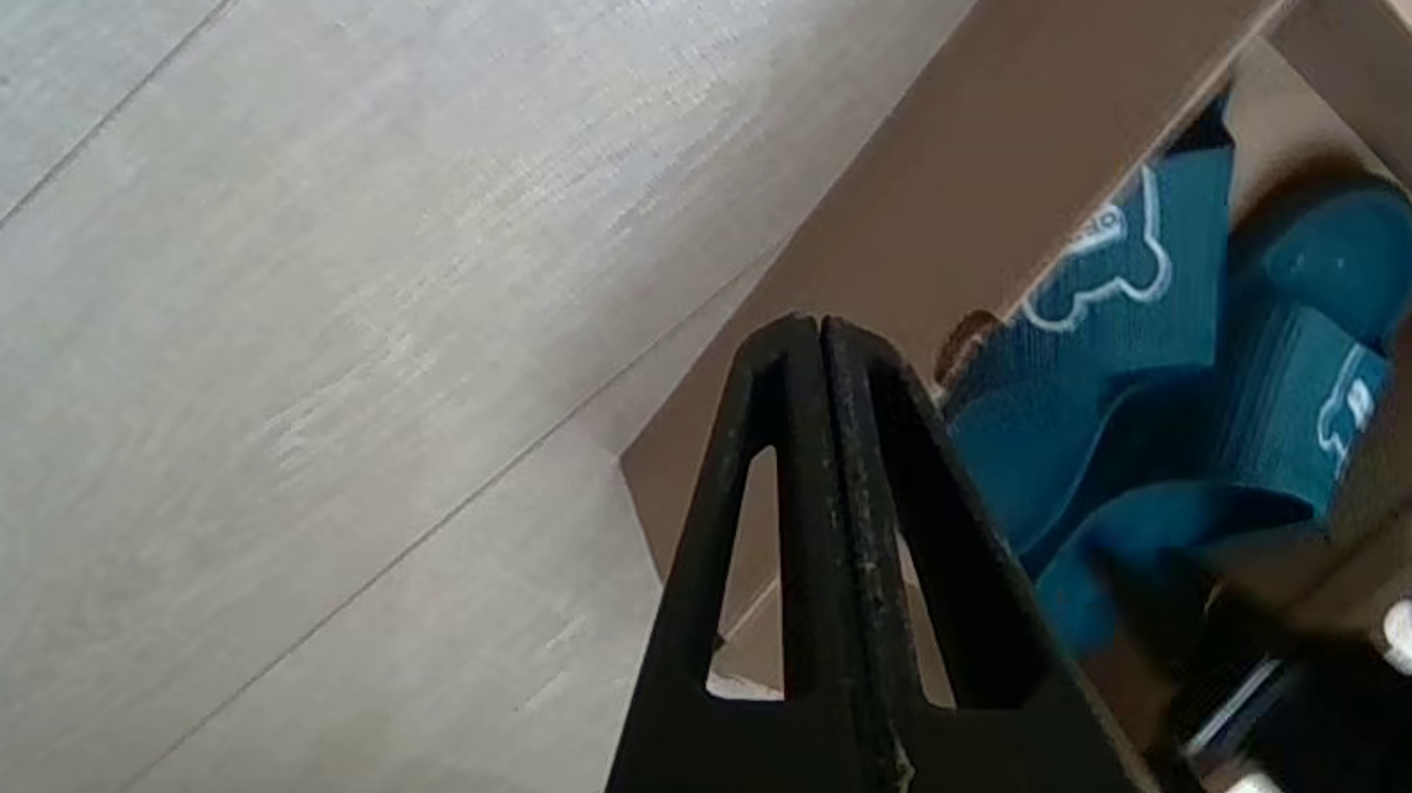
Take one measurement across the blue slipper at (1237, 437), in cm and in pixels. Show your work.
Real size ≈ 22.7 cm
Opposite edges: (1090, 651), (1402, 198)
Size in the image = √((1402 − 1090)² + (651 − 198)²) = 550 px
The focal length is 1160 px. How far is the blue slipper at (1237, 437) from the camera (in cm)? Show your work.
Depth = focal length × real size ÷ size in the image = 1160 × 22.7 ÷ 550 = 47.9 cm
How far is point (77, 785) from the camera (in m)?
0.49
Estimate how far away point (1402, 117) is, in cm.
40.7
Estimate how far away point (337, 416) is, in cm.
43.0
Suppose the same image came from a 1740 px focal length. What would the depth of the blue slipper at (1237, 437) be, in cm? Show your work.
Depth = focal length × real size ÷ size in the image = 1740 × 22.7 ÷ 550 = 71.8 cm
